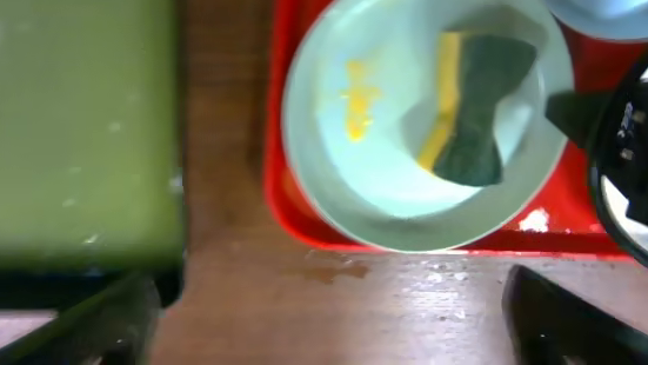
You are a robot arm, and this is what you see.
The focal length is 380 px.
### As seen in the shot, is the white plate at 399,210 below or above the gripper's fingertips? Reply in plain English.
The white plate at 399,210 appears above the gripper's fingertips in the shot.

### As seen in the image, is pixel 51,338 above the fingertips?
No.

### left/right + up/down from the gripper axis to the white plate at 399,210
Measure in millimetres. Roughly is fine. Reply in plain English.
To center the white plate at 399,210 on the tool axis, the gripper moves 46 mm to the right and 85 mm down.

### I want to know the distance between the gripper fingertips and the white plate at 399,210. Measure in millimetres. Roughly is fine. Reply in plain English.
The white plate at 399,210 lies roughly 186 mm from the fingertips.

